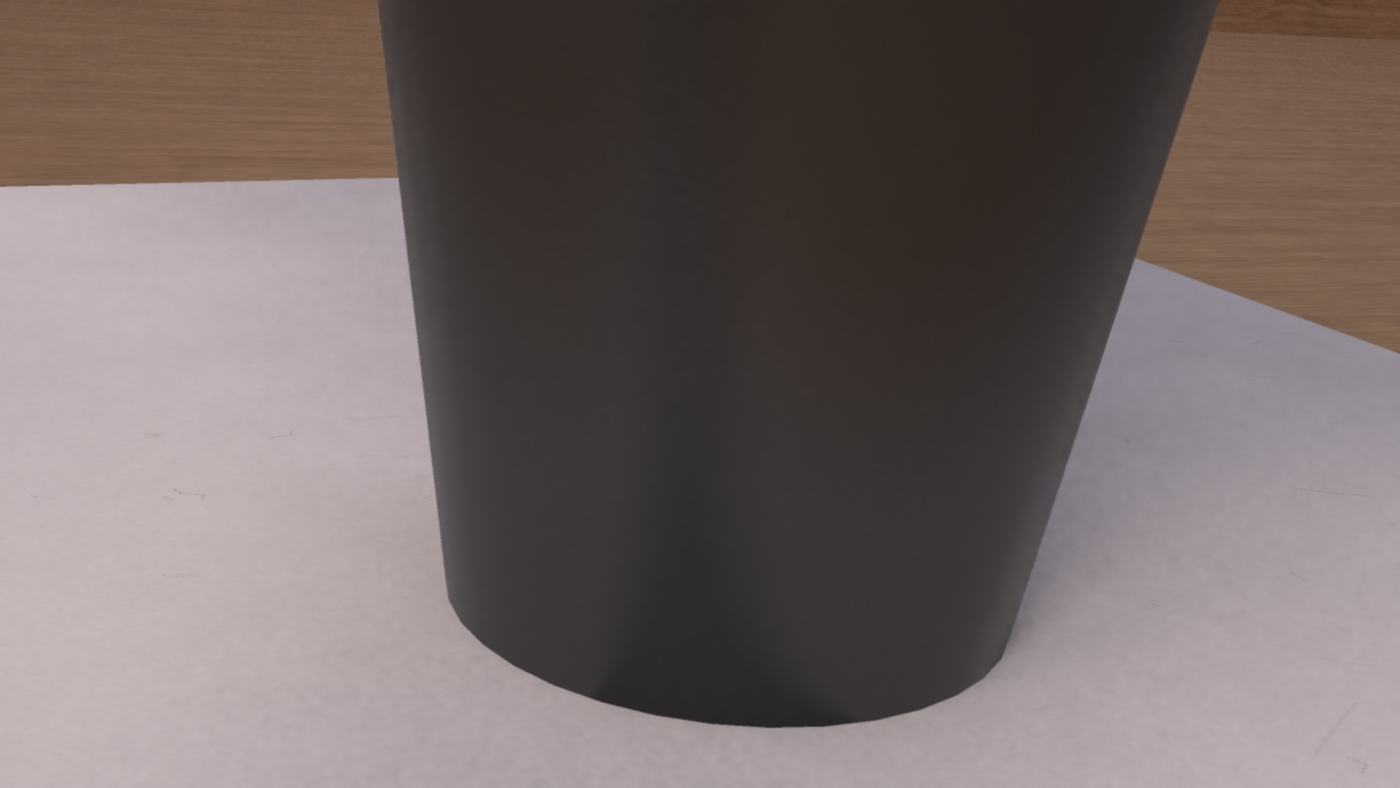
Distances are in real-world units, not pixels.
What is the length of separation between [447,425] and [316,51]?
2439 mm

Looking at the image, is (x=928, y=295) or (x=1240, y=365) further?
(x=1240, y=365)

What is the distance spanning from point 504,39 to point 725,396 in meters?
0.032

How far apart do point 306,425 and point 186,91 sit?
1990 mm

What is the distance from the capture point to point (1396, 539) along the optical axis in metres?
0.203

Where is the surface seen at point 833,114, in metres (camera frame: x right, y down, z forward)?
(0.009, -0.020, 0.123)

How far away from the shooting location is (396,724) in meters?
0.143

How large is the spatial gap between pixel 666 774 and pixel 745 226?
0.147 ft

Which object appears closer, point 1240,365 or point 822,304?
point 822,304

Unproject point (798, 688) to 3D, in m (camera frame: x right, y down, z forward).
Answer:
(0.008, 0.025, 0.146)

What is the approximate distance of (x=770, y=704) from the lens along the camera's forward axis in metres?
0.147

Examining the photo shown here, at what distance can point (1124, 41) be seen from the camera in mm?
130

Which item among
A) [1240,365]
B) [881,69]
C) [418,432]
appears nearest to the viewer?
[881,69]

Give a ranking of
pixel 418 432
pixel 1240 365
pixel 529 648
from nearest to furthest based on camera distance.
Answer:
1. pixel 529 648
2. pixel 418 432
3. pixel 1240 365

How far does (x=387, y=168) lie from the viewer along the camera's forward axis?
1756 millimetres

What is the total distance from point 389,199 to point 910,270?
0.695 feet

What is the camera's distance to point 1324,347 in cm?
28.3

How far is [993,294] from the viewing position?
0.134 m

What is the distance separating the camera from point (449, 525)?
0.519ft

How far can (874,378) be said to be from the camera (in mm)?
134

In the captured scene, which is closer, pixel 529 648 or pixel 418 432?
pixel 529 648

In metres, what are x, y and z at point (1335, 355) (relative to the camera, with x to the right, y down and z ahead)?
(0.102, -0.006, 0.279)
